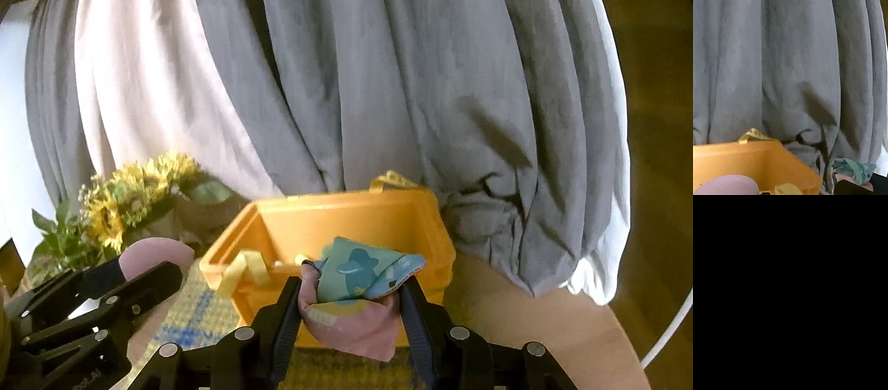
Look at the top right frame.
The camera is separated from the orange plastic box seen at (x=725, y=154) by 389 mm.
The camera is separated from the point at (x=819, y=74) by 470 mm.
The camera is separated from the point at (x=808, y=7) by 432 mm.
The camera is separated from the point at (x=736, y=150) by 405 mm.
